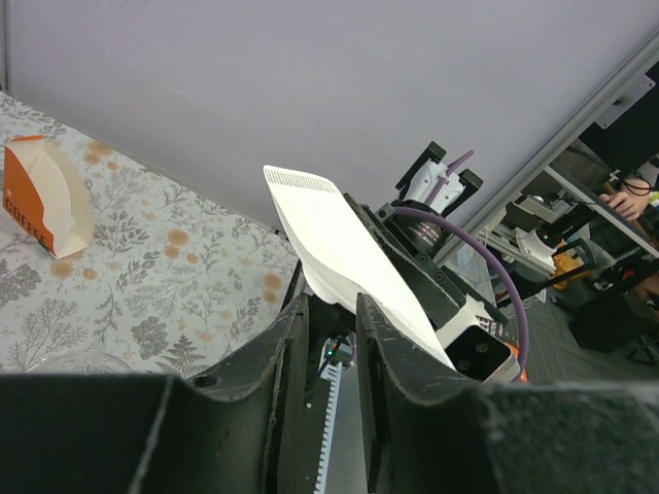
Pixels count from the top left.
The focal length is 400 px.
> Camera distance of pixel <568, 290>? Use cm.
around 367 cm
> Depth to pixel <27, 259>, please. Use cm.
around 61 cm
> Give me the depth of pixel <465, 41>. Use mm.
around 693 mm
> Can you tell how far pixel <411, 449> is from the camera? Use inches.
around 2 in
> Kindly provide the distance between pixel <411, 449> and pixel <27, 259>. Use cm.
around 73 cm
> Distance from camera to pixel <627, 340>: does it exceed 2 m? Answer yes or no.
yes
